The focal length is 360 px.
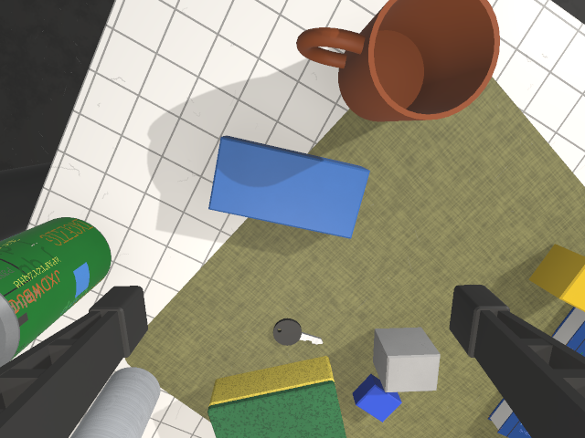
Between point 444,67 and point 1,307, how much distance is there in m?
0.307

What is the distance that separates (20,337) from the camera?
201 mm

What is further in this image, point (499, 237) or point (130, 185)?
point (499, 237)

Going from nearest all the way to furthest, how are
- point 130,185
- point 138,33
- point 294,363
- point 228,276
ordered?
point 138,33 < point 130,185 < point 228,276 < point 294,363

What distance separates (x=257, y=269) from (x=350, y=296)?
0.090 m

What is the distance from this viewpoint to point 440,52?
0.811 ft

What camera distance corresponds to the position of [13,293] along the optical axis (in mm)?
200

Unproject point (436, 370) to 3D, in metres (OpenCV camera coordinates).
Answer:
(0.122, 0.128, 0.303)

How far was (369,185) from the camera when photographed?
305mm

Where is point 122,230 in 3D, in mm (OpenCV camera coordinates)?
(-146, 10, 307)

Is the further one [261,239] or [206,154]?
[261,239]

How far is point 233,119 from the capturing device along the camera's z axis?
0.287 m

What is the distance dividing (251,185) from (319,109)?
8.5cm

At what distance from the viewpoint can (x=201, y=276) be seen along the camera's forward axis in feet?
1.051

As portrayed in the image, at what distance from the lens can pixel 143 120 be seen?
28.5 cm

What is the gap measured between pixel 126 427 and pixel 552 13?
46.5 centimetres

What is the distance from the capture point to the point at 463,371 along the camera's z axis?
1.170 ft
